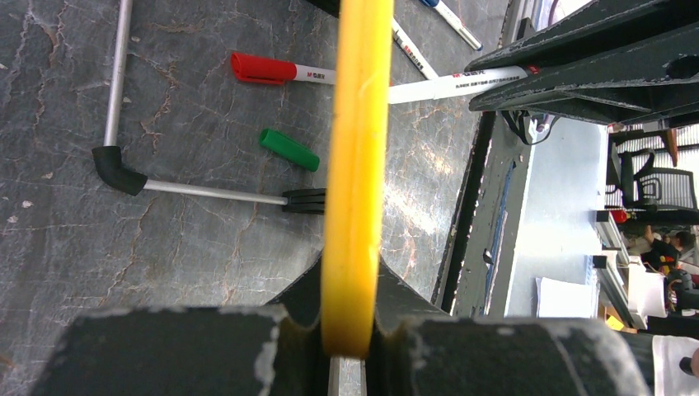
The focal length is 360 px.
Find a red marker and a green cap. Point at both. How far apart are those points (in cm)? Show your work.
Red marker: at (255, 69), depth ≈ 21.1 cm
Green cap: at (275, 140), depth ≈ 21.9 cm
Offset across the image ≈ 4.2 cm
Depth offset = 21.9 - 21.1 = 0.8 cm
Distance = √(offset across the image² + depth offset²) = √(4.2² + 0.8²) = 4.3 cm
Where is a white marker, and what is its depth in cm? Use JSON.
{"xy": [401, 39], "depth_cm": 32.3}
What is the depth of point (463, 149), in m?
0.40
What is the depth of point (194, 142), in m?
0.19
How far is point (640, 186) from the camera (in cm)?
348.5
